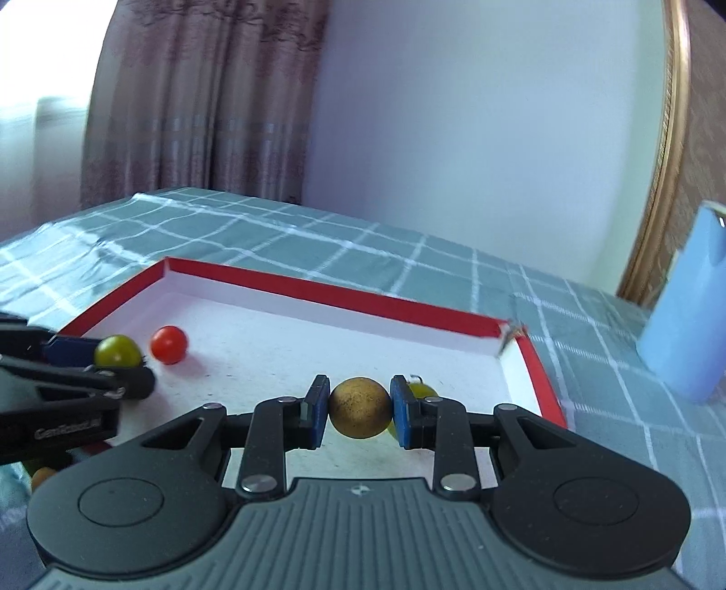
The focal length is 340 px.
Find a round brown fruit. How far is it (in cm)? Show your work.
Pixel: (359, 406)
Endpoints: (360, 376), (360, 439)
Apparent size = 439 - 376 = 63 px
Physical size ≈ 2.5 cm
Distance from the camera = focal length * physical size / apparent size = 340 * 2.5 / 63 = 13.5 cm
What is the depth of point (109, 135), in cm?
65.1
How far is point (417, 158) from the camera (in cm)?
107.4
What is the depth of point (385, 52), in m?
0.978
